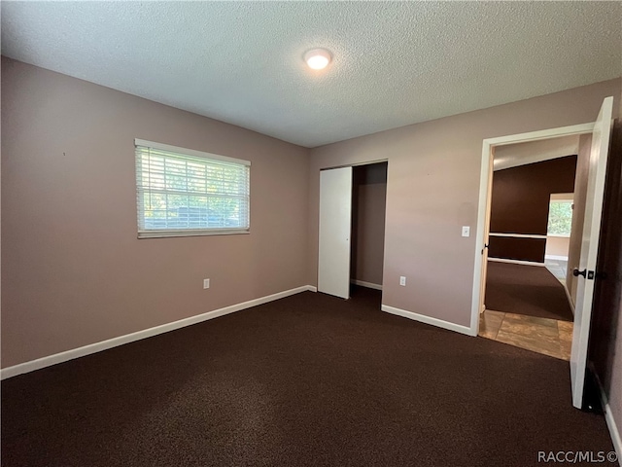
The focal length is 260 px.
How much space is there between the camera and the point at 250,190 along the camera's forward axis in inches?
137

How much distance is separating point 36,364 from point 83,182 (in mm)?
1528

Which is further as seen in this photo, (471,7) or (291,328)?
(291,328)

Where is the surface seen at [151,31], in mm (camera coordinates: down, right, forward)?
(-1256, -996, 1591)

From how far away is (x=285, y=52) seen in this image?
177cm

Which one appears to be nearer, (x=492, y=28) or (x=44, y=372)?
(x=492, y=28)

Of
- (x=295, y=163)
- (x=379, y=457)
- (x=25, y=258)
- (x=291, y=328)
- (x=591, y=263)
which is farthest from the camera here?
(x=295, y=163)

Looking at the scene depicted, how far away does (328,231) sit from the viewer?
164 inches

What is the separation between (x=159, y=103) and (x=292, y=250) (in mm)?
2552

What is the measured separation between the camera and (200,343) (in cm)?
256

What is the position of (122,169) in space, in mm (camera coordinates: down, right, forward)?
(-605, -1786, 2426)

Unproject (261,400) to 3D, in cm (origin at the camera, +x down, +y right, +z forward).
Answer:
(117, -34, 179)

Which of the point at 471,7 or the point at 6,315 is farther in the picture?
the point at 6,315

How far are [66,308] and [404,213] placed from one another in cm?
359

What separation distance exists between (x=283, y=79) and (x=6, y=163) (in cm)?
218

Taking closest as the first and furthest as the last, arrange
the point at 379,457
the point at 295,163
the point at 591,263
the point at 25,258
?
the point at 379,457, the point at 591,263, the point at 25,258, the point at 295,163

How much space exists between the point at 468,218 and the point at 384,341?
63.3 inches

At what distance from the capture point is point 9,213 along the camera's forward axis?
1.92 m

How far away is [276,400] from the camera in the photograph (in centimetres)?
179

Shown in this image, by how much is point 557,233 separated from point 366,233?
8.06 meters

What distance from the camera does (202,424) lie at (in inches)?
62.2

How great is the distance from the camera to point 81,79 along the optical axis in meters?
2.17

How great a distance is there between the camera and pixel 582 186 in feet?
12.0
